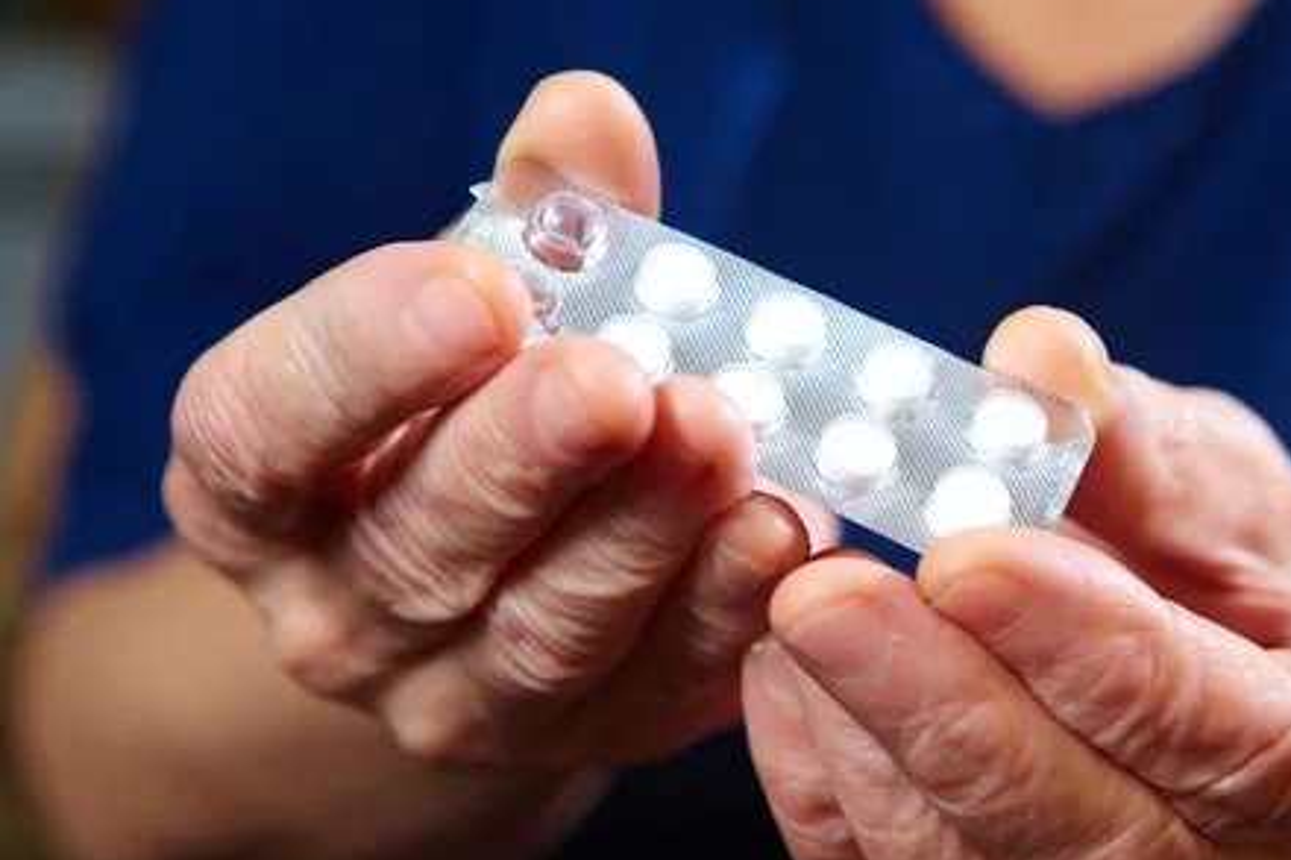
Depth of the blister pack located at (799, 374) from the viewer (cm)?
About 33.9 cm from the camera.
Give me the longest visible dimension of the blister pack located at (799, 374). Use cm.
I'd put the blister pack located at (799, 374) at 8.6 cm.
